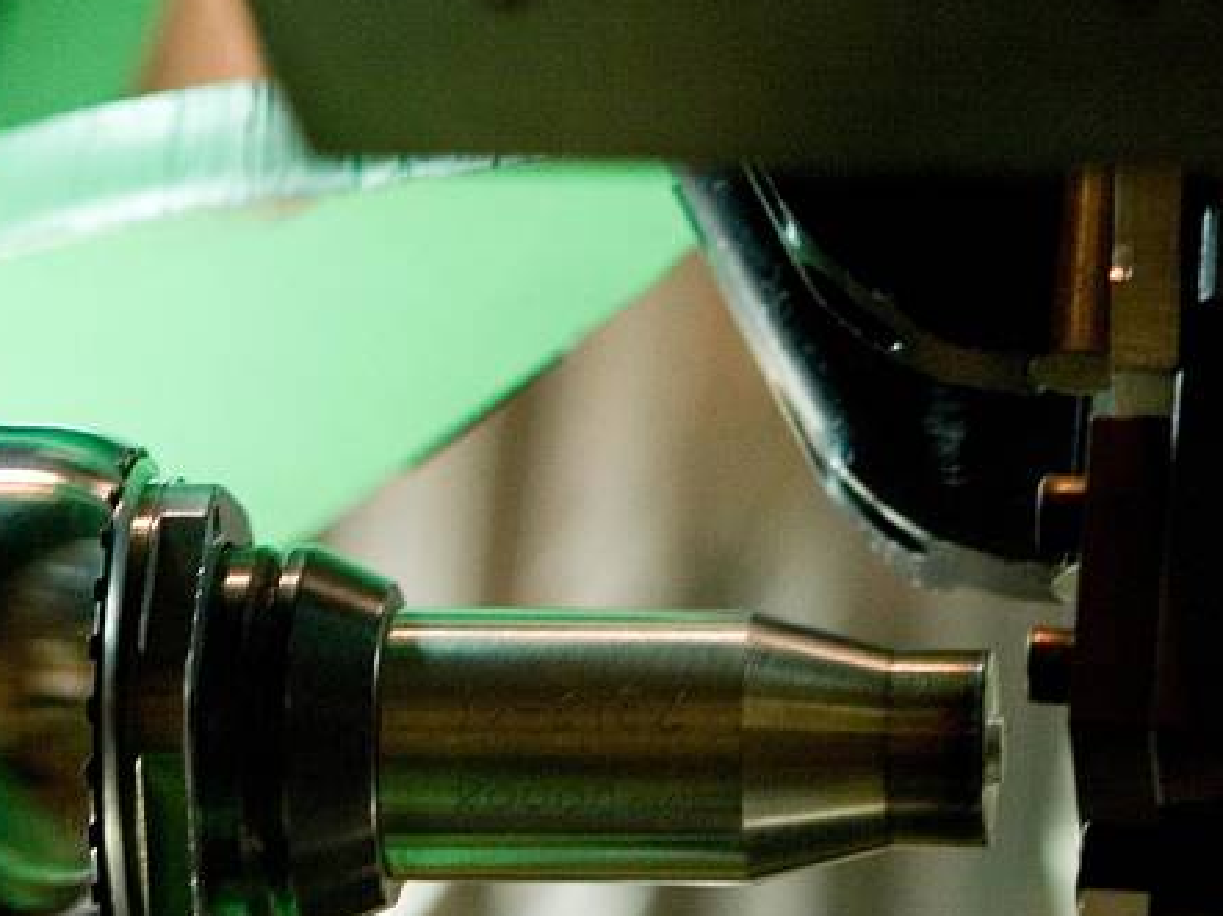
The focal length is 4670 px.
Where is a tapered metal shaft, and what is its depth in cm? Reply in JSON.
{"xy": [668, 745], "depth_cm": 74.0}
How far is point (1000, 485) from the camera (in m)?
0.822
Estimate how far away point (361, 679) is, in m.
0.741
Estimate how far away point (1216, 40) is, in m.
0.547
